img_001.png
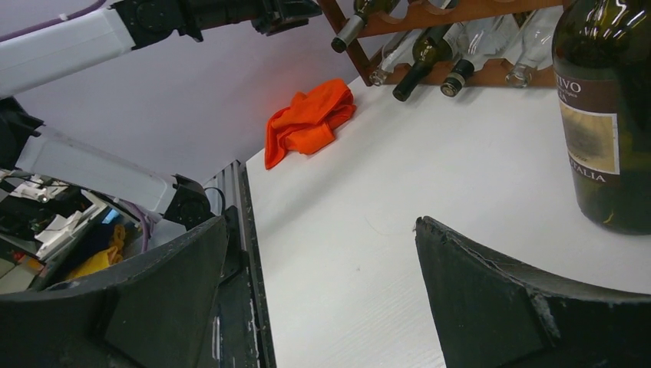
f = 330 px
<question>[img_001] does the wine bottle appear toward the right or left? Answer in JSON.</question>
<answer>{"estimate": "right"}</answer>
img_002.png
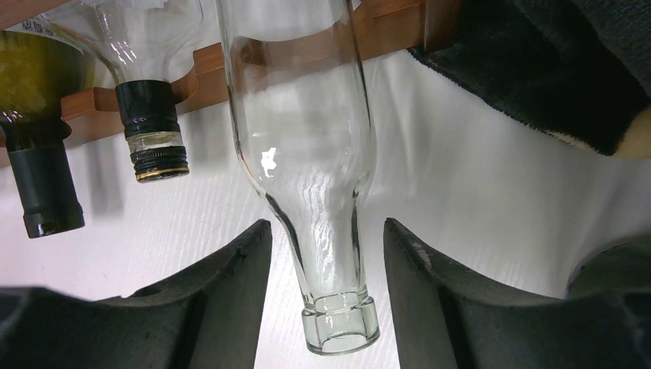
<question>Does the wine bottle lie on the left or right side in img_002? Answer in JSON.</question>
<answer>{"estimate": "left"}</answer>
